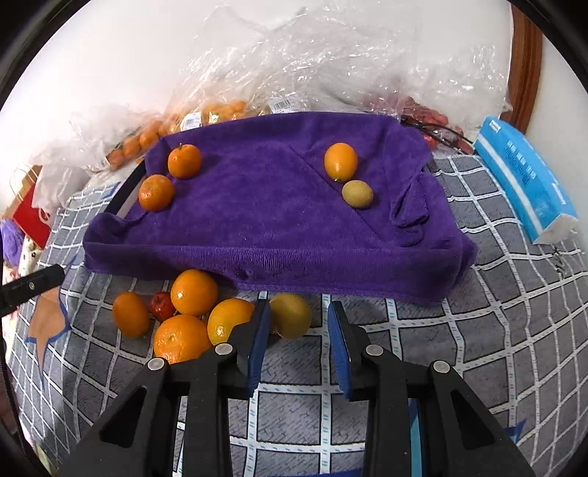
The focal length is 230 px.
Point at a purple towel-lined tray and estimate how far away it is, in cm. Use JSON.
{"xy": [262, 217], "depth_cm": 18.5}
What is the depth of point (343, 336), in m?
0.080
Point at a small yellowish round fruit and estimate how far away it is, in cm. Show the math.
Position in the image: (358, 194)
Opposite edges: (346, 183), (370, 205)
Span in pixels = sqrt((370 - 346)^2 + (205 - 183)^2) = 33 px
Real span ≈ 2.6 cm
Distance from the camera = focal length * real span / span in pixels = 230 * 2.6 / 33 = 18.1 cm
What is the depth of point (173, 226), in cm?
19.0
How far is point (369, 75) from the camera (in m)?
0.199
